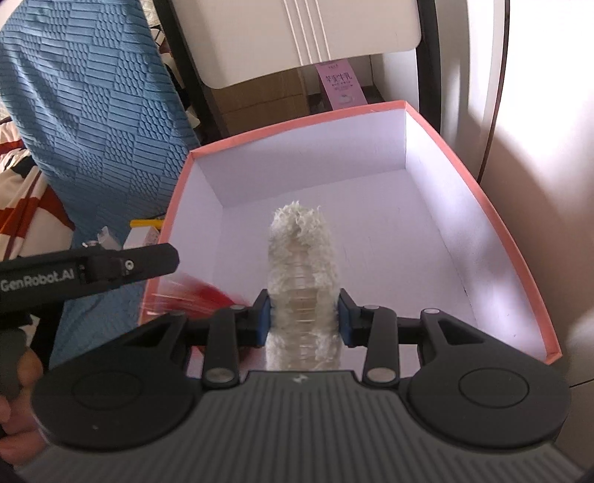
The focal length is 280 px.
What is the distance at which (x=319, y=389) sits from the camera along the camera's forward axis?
54mm

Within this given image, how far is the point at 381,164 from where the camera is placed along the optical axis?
41.4 cm

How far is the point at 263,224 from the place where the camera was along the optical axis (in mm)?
395

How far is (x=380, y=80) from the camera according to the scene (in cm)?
109.2

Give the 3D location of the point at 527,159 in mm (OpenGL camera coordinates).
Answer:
(337, 117, -294)

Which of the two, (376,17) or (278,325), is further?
(376,17)

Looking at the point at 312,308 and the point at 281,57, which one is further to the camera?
the point at 281,57

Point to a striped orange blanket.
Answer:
(22, 207)

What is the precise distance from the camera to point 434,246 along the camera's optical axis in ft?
1.093

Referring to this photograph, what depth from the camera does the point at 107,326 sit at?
0.352 meters

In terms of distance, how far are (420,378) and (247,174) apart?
37.2 centimetres

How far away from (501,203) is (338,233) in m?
0.321

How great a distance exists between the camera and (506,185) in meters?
0.371

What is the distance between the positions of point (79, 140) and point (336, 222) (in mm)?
459

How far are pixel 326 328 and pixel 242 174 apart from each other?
313mm

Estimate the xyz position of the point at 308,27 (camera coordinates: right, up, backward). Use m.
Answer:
(0.008, 0.260, -0.266)

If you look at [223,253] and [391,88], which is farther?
[391,88]

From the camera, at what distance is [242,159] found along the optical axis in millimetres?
370
